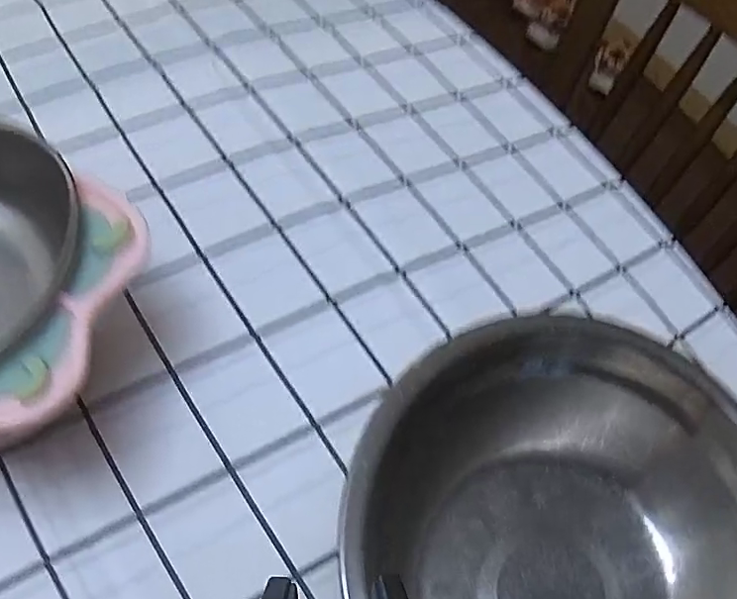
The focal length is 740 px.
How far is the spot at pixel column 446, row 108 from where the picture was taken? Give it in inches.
Approximately 17in
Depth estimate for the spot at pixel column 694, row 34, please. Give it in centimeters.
Approximately 171cm
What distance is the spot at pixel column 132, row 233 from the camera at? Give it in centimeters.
Approximately 24cm
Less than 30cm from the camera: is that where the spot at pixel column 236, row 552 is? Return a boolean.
True
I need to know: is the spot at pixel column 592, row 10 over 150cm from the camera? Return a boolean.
False
